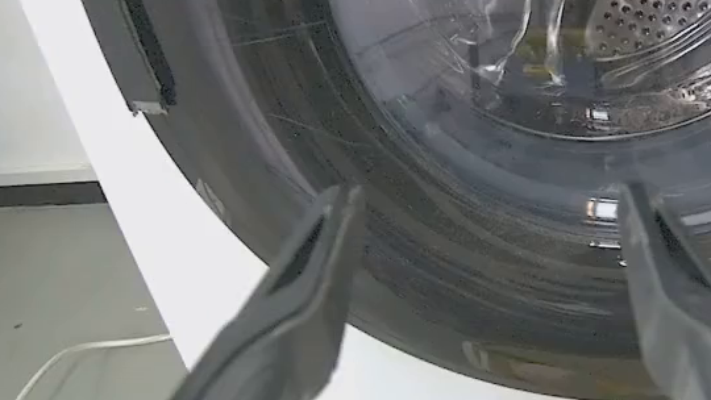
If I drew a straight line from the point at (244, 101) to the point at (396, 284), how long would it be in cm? 12.5 cm
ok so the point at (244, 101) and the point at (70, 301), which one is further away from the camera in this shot the point at (70, 301)
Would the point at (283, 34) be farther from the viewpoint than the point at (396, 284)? no
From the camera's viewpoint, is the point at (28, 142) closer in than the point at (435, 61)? no
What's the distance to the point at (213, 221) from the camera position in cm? 39.8 cm
